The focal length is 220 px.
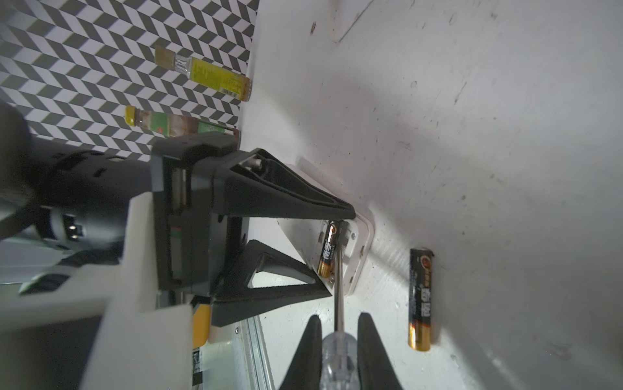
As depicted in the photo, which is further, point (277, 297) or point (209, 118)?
point (209, 118)

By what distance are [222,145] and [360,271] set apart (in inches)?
4.37

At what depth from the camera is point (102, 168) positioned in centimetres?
12.3

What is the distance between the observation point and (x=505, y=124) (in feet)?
0.28

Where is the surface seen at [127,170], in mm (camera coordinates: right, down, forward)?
(-119, -17, 127)

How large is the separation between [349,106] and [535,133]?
0.12 metres

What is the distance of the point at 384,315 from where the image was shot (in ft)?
0.41

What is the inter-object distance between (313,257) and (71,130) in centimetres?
73.8

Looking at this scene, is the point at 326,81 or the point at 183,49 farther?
the point at 183,49

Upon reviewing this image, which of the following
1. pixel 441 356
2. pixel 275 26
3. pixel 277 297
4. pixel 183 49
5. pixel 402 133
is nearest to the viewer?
pixel 441 356

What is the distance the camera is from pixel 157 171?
3.78 inches

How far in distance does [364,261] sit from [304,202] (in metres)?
0.05

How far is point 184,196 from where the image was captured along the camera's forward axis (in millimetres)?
105

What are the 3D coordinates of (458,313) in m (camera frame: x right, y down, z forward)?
(0.054, 0.044, 0.093)

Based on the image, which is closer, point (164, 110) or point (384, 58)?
point (384, 58)

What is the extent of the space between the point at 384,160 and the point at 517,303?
0.285 feet

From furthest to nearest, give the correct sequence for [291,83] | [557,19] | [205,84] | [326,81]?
[205,84] > [291,83] > [326,81] > [557,19]

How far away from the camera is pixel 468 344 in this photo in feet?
0.29

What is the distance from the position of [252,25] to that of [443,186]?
649mm

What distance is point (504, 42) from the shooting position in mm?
87

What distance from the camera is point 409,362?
109 millimetres

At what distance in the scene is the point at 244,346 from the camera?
325 mm

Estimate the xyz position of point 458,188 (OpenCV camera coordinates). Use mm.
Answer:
(56, -6, 97)
